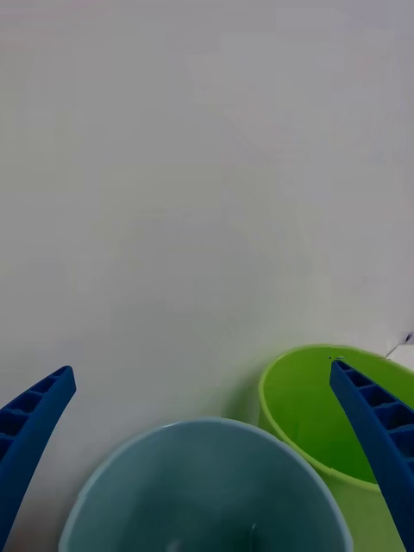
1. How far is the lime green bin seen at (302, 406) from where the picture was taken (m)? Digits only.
0.373
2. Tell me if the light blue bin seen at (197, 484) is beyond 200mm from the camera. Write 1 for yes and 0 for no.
1
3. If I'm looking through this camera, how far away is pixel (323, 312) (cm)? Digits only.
41.4
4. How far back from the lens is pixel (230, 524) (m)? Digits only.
0.281
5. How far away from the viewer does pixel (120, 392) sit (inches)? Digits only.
9.4
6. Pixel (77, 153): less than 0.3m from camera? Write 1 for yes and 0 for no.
1
